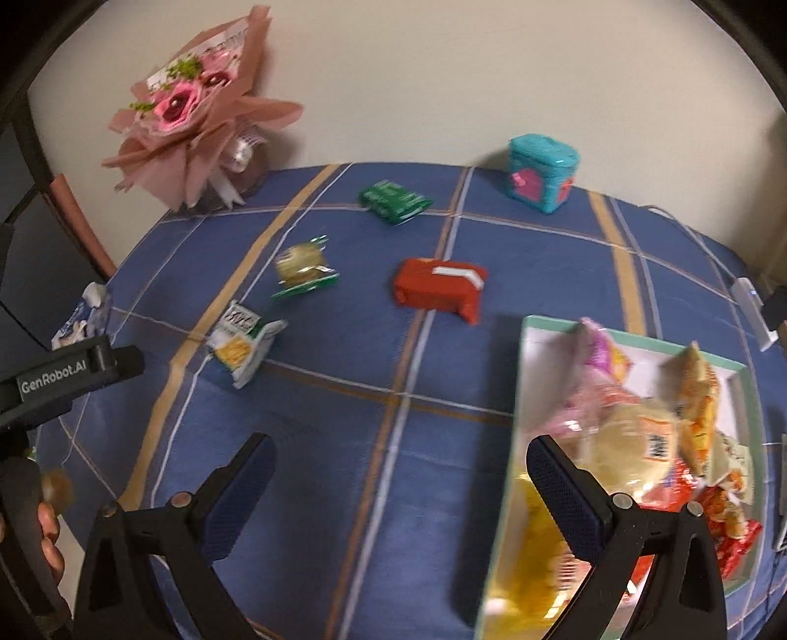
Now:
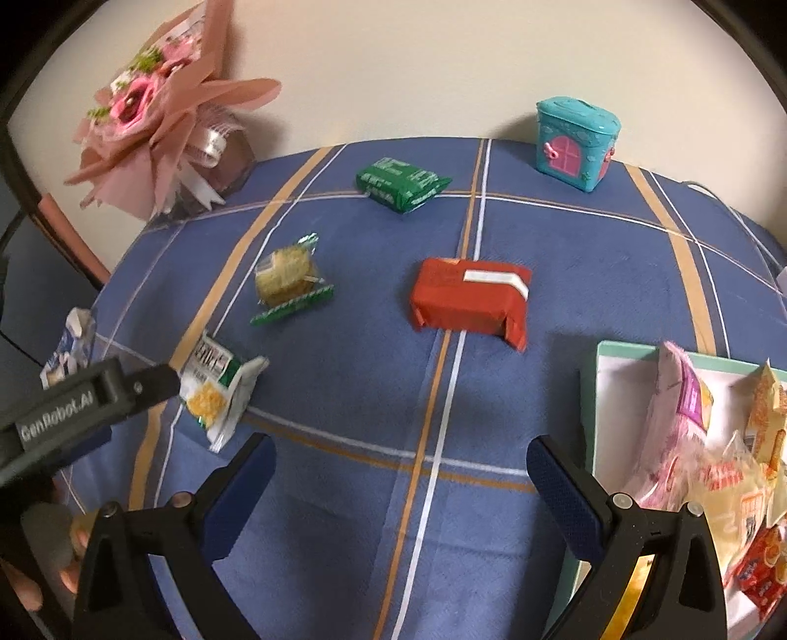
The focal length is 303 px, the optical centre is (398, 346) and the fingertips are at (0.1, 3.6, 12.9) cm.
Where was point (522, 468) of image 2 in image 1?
[471, 404]
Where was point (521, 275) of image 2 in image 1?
[478, 272]
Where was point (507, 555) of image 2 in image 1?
[460, 469]
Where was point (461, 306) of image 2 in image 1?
[430, 291]
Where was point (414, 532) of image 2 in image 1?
[388, 447]
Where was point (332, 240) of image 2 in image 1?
[337, 242]
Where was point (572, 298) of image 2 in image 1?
[519, 291]
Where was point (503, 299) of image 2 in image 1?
[460, 287]
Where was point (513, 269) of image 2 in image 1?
[471, 267]
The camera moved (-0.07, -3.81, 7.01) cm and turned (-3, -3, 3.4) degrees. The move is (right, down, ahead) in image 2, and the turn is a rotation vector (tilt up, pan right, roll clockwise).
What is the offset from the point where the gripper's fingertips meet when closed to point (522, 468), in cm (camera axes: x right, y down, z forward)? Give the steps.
Match in image 1: (471, 404)
Lens distortion: too large to triangulate
Depth by eye ~ 14.5 cm
Right of the camera ~ 6.7 cm
Down from the camera ~ 6.6 cm
Offset = (right, down, depth) - fingertips = (6.7, 6.6, 14.5) - (0.1, 3.6, 12.9) = (6.6, 3.0, 1.6) cm
Between the fingers? no
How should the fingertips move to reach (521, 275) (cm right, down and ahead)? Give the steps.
Match in image 1: (478, 272)
Lens distortion: too large to triangulate
Depth by eye ~ 18.0 cm
Right of the camera ~ 7.9 cm
Down from the camera ~ -4.6 cm
Offset = (right, down, depth) - fingertips = (7.9, -4.6, 18.0) - (0.1, 3.6, 12.9) = (7.8, -8.2, 5.1) cm
Between the fingers? no
